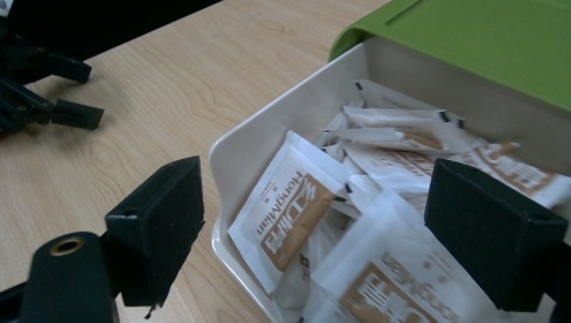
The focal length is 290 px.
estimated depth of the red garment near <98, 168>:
no red garment visible
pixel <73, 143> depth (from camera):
11.5 inches
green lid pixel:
<485, 41>
